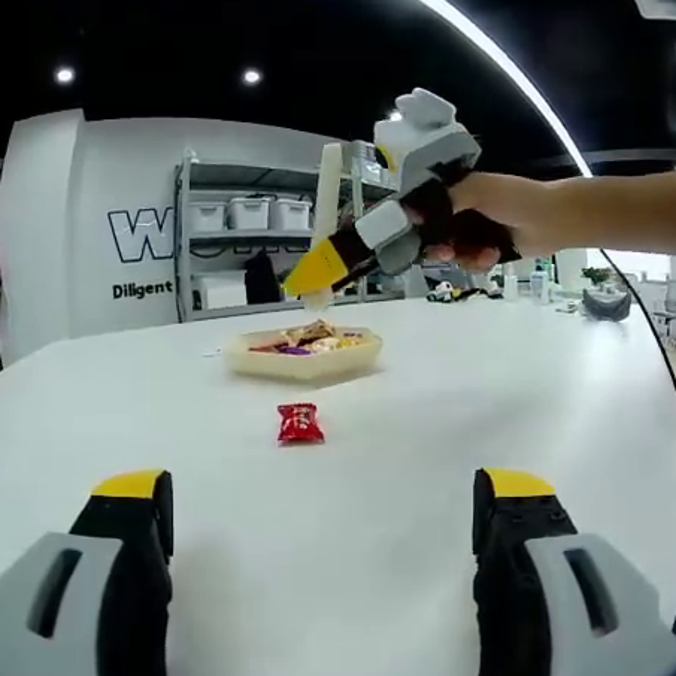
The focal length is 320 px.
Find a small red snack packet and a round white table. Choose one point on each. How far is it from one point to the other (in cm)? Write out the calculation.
Small red snack packet: at (300, 423), depth ≈ 22.0 cm
Round white table: at (466, 411), depth ≈ 24.0 cm
Offset across the image ≈ 13.7 cm
Depth offset = 24.0 − 22.0 = 2.0 cm
Distance = √(offset across the image² + depth offset²) = √(13.7² + 2.0²) = 13.8 cm
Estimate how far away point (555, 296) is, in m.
1.198
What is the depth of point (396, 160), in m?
0.205
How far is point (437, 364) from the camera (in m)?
0.382
